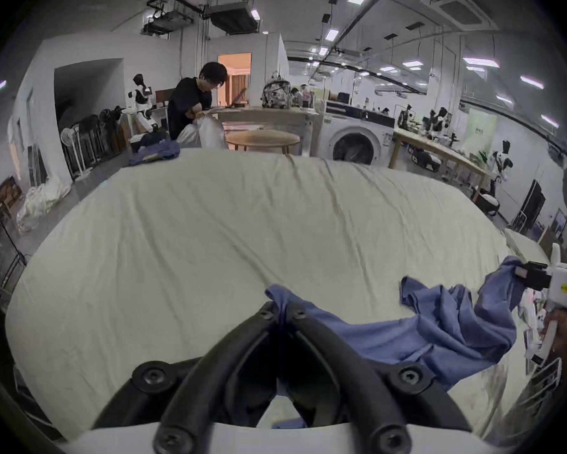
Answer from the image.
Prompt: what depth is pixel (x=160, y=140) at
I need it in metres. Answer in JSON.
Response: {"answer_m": 2.628}

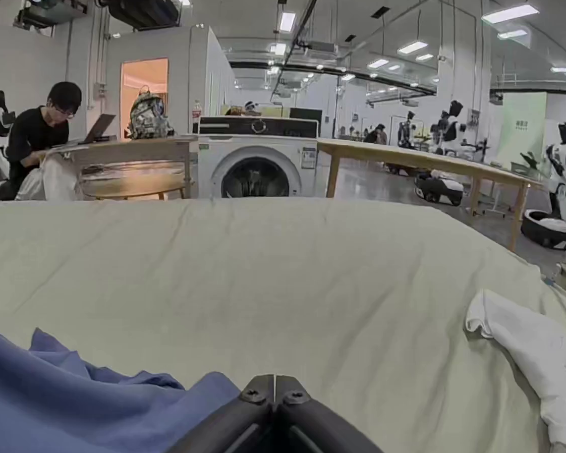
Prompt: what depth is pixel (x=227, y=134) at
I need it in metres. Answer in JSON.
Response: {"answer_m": 1.349}

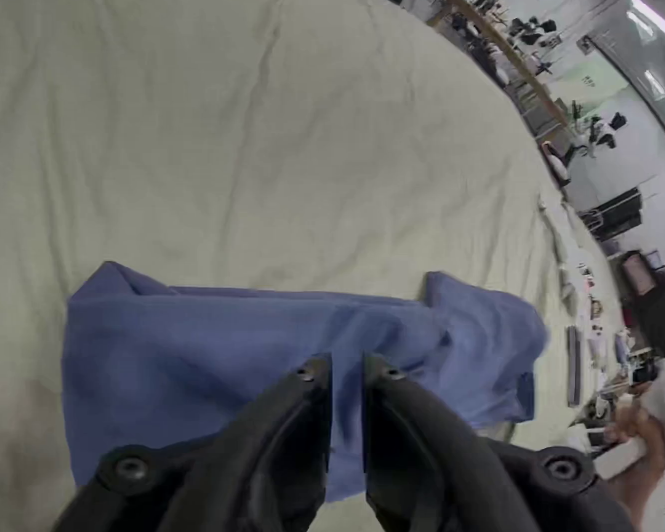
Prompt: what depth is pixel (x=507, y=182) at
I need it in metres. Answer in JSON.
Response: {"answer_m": 0.401}

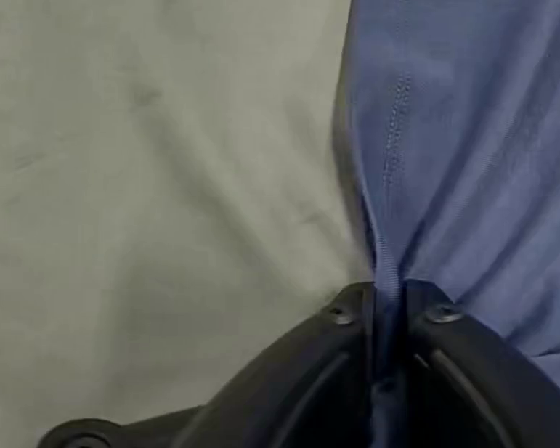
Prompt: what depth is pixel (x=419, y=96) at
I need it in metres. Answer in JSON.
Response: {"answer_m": 0.136}

